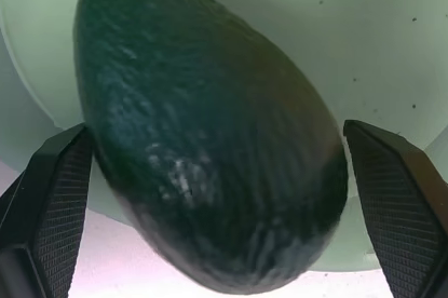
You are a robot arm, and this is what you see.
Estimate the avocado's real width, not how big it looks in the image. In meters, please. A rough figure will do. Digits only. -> 0.05
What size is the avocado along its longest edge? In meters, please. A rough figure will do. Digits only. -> 0.09
